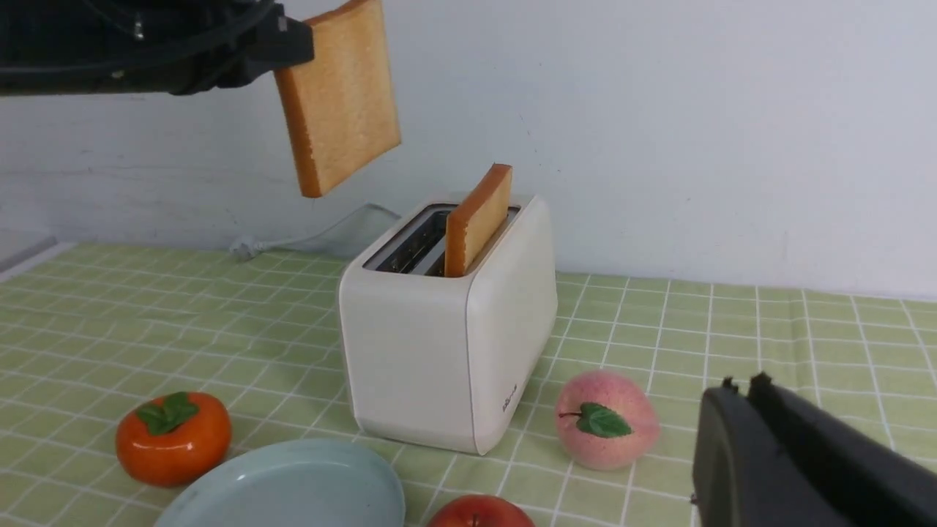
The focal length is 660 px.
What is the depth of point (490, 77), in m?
0.775
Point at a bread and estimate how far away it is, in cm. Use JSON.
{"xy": [476, 218], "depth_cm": 49.8}
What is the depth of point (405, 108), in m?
0.826
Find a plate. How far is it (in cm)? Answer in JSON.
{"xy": [304, 481], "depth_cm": 54.2}
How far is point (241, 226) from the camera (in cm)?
101.0
